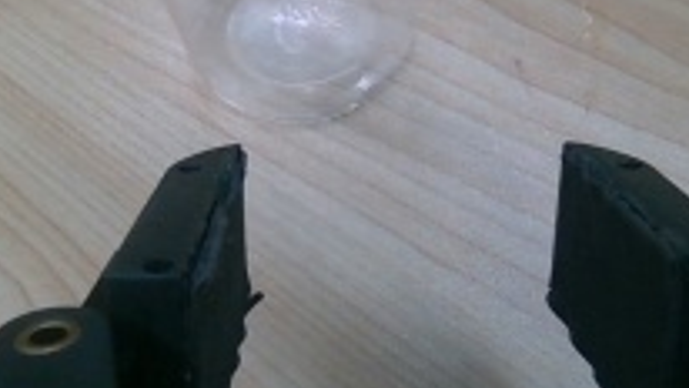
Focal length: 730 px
> What's the z-distance of the surface at column 21, row 8 from the camera, in cm? Leave out the unit.
16.5
> For this photo, is the surface at column 15, row 48 or the surface at column 673, row 336 closer to the camera?
surface at column 673, row 336
> Estimate the distance from the camera to the surface at column 382, row 31. In cm, please. Leave out the unit.
13.9
> Give me the range from the camera to the surface at column 563, row 28. In cm, please. Leave out the unit.
15.9
> What's the camera's distance to the surface at column 670, row 78, in cm? Leave out the unit.
15.3
